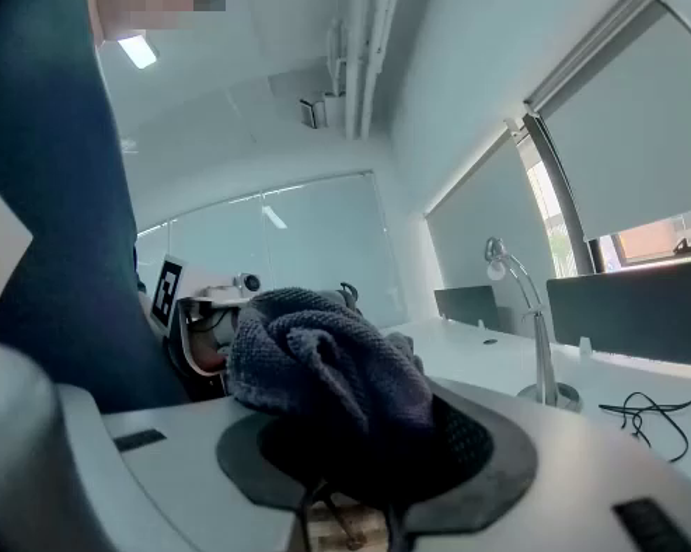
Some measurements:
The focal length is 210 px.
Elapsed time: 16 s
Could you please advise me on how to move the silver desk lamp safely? Hold it by its upright post and support the base, keeping clear of the bulb in case it is hot.
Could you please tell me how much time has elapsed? 16 seconds
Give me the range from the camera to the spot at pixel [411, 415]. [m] 0.07 metres or so.
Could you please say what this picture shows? It shows a dark, textured cloth bunched up at a gripper in a bright office-like room with white desks.
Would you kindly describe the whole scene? A wrist or hand-held camera looks out over a gripper with a crumpled dark cloth at it, and someone in dark clothing appears to be close by on the left. Behind it is a white room with long desks, dark dividers, a silver desk lamp and some black cable. Pale blinds cover much of the windows on the right, and pipes run along the upper part of the room.
